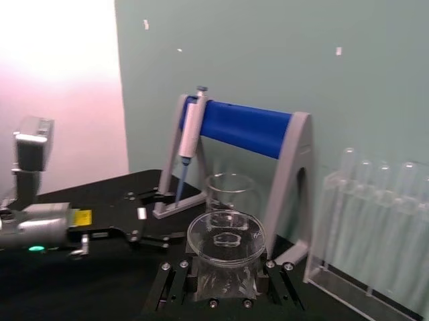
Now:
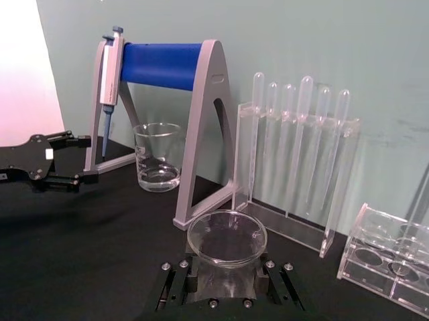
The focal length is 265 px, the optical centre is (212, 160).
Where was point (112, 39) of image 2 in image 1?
[197, 97]
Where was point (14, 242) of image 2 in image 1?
[100, 288]
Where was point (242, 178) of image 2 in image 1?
[318, 242]
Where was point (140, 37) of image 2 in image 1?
[215, 88]
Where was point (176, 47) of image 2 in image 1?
[263, 114]
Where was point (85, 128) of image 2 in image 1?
[147, 161]
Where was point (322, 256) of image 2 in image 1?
out of view
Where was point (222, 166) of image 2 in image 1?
[291, 222]
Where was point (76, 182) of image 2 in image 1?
[165, 245]
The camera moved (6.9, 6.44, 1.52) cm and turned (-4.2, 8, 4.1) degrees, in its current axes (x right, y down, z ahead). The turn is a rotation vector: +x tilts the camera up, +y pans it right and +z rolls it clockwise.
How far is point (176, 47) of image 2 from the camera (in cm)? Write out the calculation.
Match in image 1: (263, 114)
Lens distortion: small
Corrected for the turn = (263, 114) rotated by (4.2, -8, -4.1) degrees = (222, 92)
Parallax in x = 222 − 176 = 46 px
Pixels from centre = 222 − 212 = 10 px
Depth = (focal length × move right − pixels from centre × move ahead) ÷ parallax = (265 × 6.9 − 10 × 1.52) ÷ 46 = (1828.5 − 15.2) ÷ 46 = 1813.3 ÷ 46 = 39.4 cm
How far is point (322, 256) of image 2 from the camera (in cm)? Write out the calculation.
Match in image 1: out of view, so can't triangulate
Depth by eye ≈ 35.2 cm
